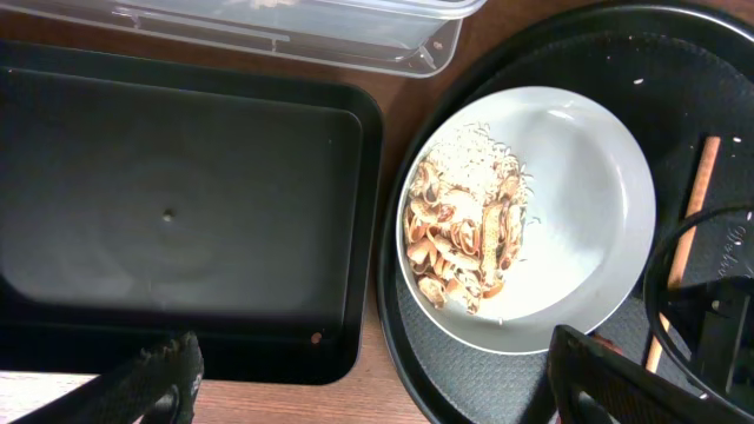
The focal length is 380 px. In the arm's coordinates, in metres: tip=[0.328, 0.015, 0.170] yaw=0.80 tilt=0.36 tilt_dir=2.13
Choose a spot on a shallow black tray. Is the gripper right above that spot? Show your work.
Shallow black tray: at (190, 172)
Going straight down, the gripper lands at: (354, 234)
Gap right in the image ≈ -0.109 m
Gap up in the image ≈ 0.042 m
Image right, in the arm's axes = (cos(yaw), sin(yaw)) = (cos(0.80), sin(0.80)) = (0.697, 0.717)
Image up, in the arm's axes = (-sin(yaw), cos(yaw)) = (-0.717, 0.697)
Move = gap right * image right + gap up * image up = -0.109 * (0.697, 0.717) + 0.042 * (-0.717, 0.697) = (-0.106, -0.049) m
New position = tip + move = (0.328, 0.015) + (-0.106, -0.049) = (0.222, -0.034) m
Length of the move = sqrt((-0.106)^2 + (-0.049)^2) = 0.117 m
Lined up (within 0.02 m)? 0.117 >= 0.02, so no
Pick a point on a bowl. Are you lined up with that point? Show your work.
Bowl: at (571, 277)
Going straight down, the gripper lands at: (354, 234)
Gap right in the image ≈ 0.165 m
Gap up in the image ≈ -0.034 m
Image right, in the arm's axes = (cos(yaw), sin(yaw)) = (cos(0.80), sin(0.80)) = (0.697, 0.717)
Image up, in the arm's axes = (-sin(yaw), cos(yaw)) = (-0.717, 0.697)
Move = gap right * image right + gap up * image up = 0.165 * (0.697, 0.717) + (-0.034) * (-0.717, 0.697) = (0.139, 0.095) m
New position = tip + move = (0.328, 0.015) + (0.139, 0.095) = (0.467, 0.110) m
Length of the move = sqrt(0.139^2 + 0.095^2) = 0.168 m
Lined up (within 0.02 m)? 0.168 >= 0.02, so no
